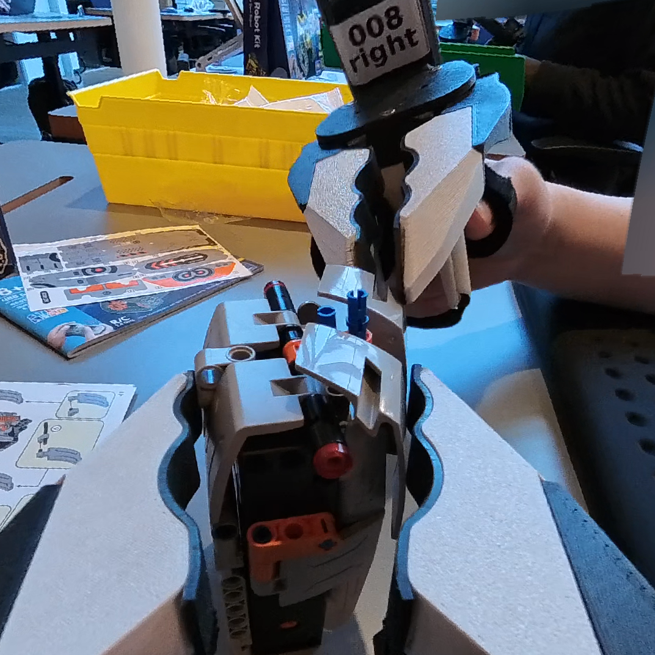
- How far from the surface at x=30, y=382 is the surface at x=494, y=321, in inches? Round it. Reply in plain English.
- Straight-line distance, the surface at x=494, y=321 to the surface at x=30, y=382: 13 inches.
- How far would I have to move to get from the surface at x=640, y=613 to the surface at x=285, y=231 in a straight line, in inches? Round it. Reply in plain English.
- The direct distance between the surface at x=640, y=613 and the surface at x=285, y=231 works out to 19 inches.
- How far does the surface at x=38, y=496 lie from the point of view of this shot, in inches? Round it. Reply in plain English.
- Seen from the camera, the surface at x=38, y=496 lies at a depth of 3 inches.
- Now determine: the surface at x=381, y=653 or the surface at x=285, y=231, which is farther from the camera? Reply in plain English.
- Given the surface at x=381, y=653 and the surface at x=285, y=231, the farther one from the lens is the surface at x=285, y=231.
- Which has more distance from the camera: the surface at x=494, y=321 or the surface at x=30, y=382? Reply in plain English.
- Between the surface at x=30, y=382 and the surface at x=494, y=321, the greater distance from the camera belongs to the surface at x=494, y=321.
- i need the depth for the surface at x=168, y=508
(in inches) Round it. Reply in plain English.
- The distance from the camera to the surface at x=168, y=508 is 3 inches.
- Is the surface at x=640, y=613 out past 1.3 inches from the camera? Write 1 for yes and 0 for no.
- 1
